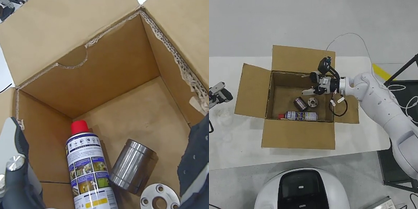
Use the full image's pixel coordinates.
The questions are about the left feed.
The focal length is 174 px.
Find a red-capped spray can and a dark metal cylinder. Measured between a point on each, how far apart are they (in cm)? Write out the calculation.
Red-capped spray can: pixel (93, 170), depth: about 26.7 cm
Dark metal cylinder: pixel (132, 166), depth: about 25.8 cm
Gap across the image: about 6.1 cm
Depth gap = 26.7 - 25.8 = 0.9 cm
Straight-line distance = sqrt(gap across the image^2 + depth gap^2) = sqrt(6.1^2 + 0.9^2) = 6.2 cm
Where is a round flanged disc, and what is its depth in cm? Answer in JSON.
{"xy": [160, 199], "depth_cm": 25.3}
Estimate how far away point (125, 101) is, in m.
0.359
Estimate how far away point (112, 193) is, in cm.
25.7
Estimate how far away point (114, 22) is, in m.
0.234
